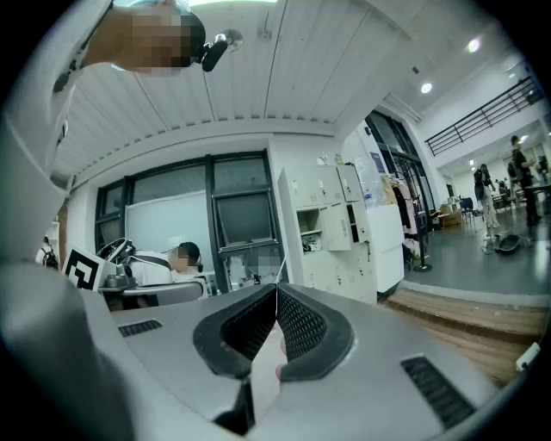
Find out if the spot at pixel (157,224) is farther than 4 m from the camera
=> No.
Can you tell me whether the spot at pixel (368,194) or the spot at pixel (184,295) is closer to the camera?
=> spot at pixel (184,295)
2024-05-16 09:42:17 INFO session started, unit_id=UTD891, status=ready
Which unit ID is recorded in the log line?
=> UTD891
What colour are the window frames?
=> Black or dark grey.
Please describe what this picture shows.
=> A wide-angle view over a gripper holding a thin, pale item shows an indoor workspace with lockers, large windows and several people in the background.
From this vantage point, how far off is the lockers at (366,242), in meters? Number only.
=> 1.26
Out of the spot at pixel (350,131) and the spot at pixel (324,213), which one is the farther away?
=> spot at pixel (350,131)
